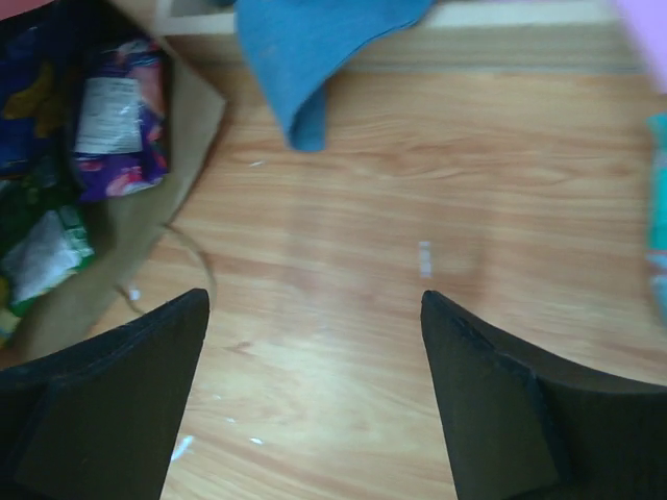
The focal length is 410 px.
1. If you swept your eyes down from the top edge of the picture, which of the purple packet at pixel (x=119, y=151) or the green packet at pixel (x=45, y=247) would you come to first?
The purple packet
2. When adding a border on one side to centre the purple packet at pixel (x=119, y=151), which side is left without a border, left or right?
Right
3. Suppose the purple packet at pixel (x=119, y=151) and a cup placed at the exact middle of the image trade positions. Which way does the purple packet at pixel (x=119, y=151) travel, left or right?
Right
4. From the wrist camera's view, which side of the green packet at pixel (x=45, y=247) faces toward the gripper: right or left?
Right
